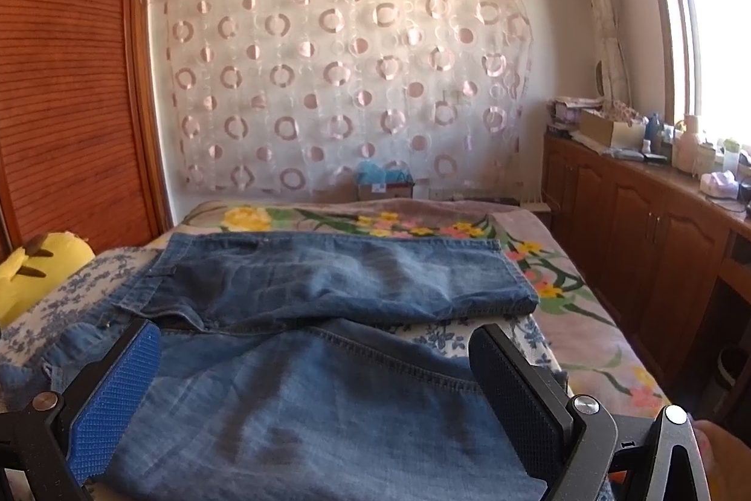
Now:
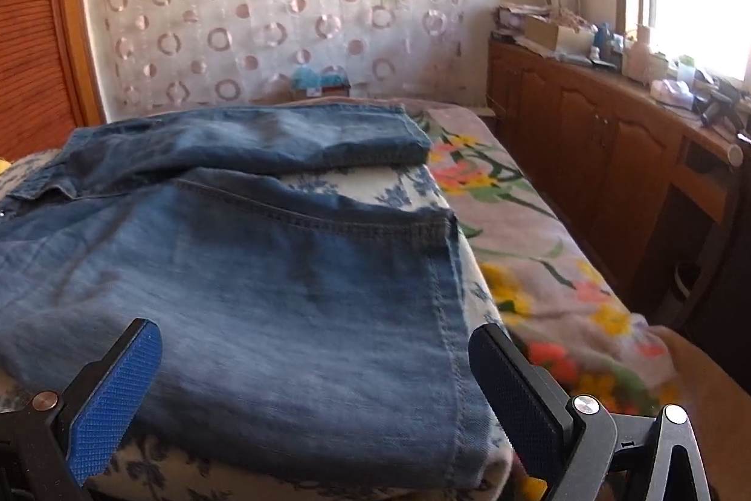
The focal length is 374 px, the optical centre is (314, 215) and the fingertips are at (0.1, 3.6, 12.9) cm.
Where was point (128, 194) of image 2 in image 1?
[269, 338]
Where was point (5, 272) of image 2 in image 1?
[149, 412]
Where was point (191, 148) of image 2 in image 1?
[328, 296]
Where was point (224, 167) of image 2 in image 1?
[363, 318]
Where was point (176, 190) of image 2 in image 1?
[324, 343]
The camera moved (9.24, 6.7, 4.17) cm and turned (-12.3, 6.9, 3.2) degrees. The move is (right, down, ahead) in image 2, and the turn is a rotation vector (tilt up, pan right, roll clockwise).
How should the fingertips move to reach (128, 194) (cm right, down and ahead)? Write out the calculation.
In image 1: (269, 338)
Lens distortion: too large to triangulate
Depth: about 31.6 cm
Right of the camera: about -17.3 cm
Down from the camera: about -2.0 cm
Offset = (right, down, depth) - fingertips = (-17.3, -2.0, 31.6) - (0.1, 3.6, 12.9) = (-17.4, -5.6, 18.7) cm
Would the fingertips close on that exact spot? no
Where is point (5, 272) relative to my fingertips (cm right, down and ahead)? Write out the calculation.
In image 1: (149, 412)
Lens distortion: too large to triangulate
Depth: about 22.1 cm
Right of the camera: about -24.9 cm
Down from the camera: about 4.5 cm
Offset = (right, down, depth) - fingertips = (-24.9, 4.5, 22.1) - (0.1, 3.6, 12.9) = (-25.0, 0.9, 9.2) cm
Would the fingertips close on that exact spot? no
